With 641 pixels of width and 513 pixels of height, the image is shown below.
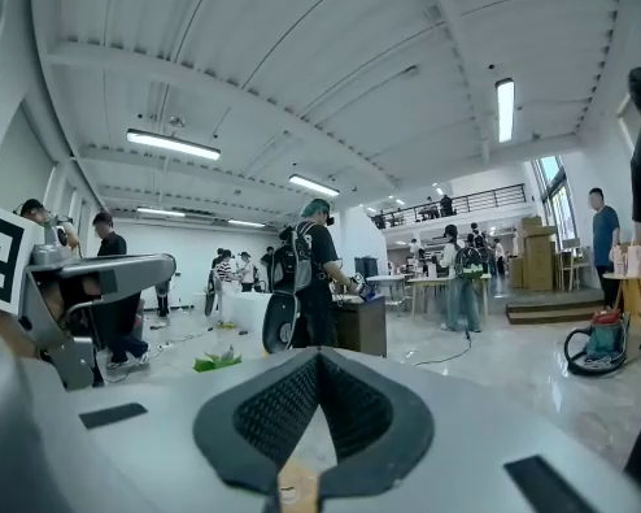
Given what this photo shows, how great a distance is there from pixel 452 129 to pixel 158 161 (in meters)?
4.545

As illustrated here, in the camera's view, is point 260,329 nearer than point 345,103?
No

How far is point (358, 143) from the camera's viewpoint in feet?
8.861

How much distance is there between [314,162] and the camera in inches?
126.06

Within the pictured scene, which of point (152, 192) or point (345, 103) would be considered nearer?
point (345, 103)

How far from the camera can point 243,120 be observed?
6.634ft

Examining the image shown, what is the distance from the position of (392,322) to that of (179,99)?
4.422 m

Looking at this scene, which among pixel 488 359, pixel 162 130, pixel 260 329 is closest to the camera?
pixel 488 359

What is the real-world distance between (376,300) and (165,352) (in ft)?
8.971

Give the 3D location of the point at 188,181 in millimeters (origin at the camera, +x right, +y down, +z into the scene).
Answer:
(-2580, -1463, 3260)

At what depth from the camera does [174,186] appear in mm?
3355

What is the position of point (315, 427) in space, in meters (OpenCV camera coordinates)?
(-0.028, 1.123, 1.054)

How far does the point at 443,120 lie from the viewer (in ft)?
6.749

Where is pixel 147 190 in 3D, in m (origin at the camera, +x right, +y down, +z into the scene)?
(-3.735, -1.404, 3.271)

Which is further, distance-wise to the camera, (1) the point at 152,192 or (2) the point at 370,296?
(1) the point at 152,192

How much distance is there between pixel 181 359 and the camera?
6.442 ft

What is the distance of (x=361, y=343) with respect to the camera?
1449 mm

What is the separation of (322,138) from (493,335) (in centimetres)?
350.2

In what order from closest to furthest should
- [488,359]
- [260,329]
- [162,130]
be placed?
1. [488,359]
2. [162,130]
3. [260,329]

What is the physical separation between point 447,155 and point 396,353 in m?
3.335

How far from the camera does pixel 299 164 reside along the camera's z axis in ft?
10.582

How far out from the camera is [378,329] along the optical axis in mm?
1653

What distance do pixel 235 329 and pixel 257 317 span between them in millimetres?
591
